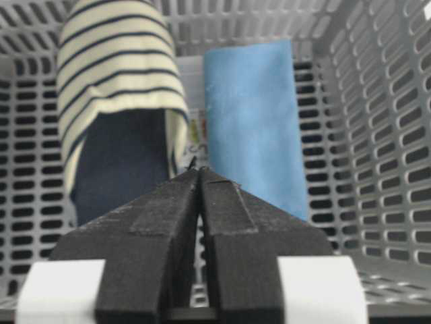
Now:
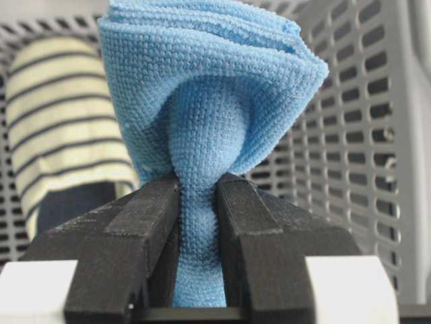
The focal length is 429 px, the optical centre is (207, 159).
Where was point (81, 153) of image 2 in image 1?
[136, 79]
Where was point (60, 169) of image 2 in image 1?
[113, 92]
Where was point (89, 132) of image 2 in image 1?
[144, 62]
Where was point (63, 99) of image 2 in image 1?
[120, 34]
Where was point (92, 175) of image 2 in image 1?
[147, 101]
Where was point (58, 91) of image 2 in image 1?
[115, 28]
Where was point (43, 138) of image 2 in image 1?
[97, 67]
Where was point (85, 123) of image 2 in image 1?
[141, 54]
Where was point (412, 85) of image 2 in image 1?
out of view
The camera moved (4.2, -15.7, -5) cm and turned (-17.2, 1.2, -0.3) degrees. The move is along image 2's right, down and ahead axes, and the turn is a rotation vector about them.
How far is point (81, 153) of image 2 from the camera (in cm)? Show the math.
Same point in image 1: (136, 79)
Lens distortion: small
With the camera's turn undone = (136, 79) rotated by (17.2, -1.2, 0.3) degrees = (119, -68)
Disparity in y = -68 - 153 = -221 px
Pixels from centre = -68 - 159 = -227 px
Depth = (focal length * move down - pixels from centre * move ahead) / disparity = (429 * (-15.7) - (-227) * (-5)) / (-221) = (-6735.3 - 1135) / (-221) = -7870.3 / (-221) = 35.6 cm
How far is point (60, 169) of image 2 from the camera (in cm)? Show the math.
Same point in image 1: (113, 92)
Lens distortion: small
With the camera's turn undone = (113, 92) rotated by (17.2, -1.2, 0.3) degrees = (94, -52)
Disparity in y = -52 - 169 = -221 px
Pixels from centre = -52 - 159 = -211 px
Depth = (focal length * move down - pixels from centre * move ahead) / disparity = (429 * (-15.7) - (-211) * (-5)) / (-221) = (-6735.3 - 1055) / (-221) = -7790.3 / (-221) = 35.3 cm
